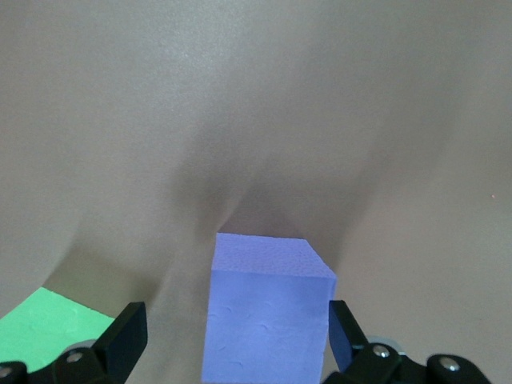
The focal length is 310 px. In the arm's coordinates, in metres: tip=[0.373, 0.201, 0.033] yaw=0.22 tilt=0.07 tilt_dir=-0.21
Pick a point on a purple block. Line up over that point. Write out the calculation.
Purple block: at (267, 308)
Spot straight below the gripper: (237, 305)
Offset right in the image ≈ 0.014 m
Offset up in the image ≈ 0.010 m
Image right, in the arm's axes = (cos(yaw), sin(yaw)) = (cos(0.22), sin(0.22)) = (0.976, 0.218)
Image up, in the arm's axes = (-sin(yaw), cos(yaw)) = (-0.218, 0.976)
Move = offset right × image right + offset up × image up = 0.014 × (0.976, 0.218) + 0.010 × (-0.218, 0.976) = (0.011, 0.013) m
Goal = tip + move = (0.373, 0.201) + (0.011, 0.013) = (0.384, 0.214) m
Length of the move = √(0.011² + 0.013²) = 0.017 m
Lined up to begin with (within 0.02 m)? 0.017 < 0.02, so yes
